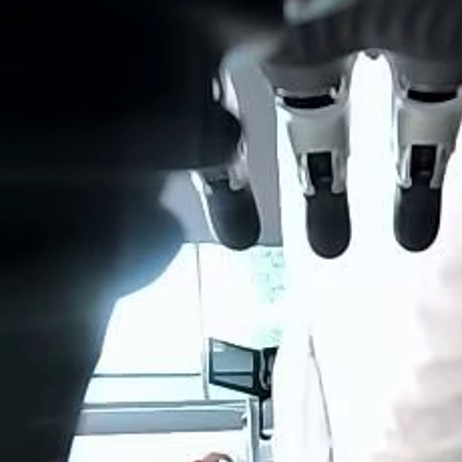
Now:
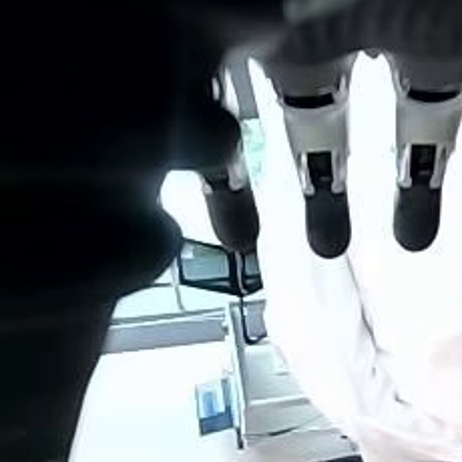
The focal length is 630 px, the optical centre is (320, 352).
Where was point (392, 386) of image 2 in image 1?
out of view
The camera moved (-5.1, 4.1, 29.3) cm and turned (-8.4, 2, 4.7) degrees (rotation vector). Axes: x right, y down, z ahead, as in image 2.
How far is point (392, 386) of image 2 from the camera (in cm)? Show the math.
In image 1: out of view, so can't triangulate
Depth by eye ~ 42.8 cm
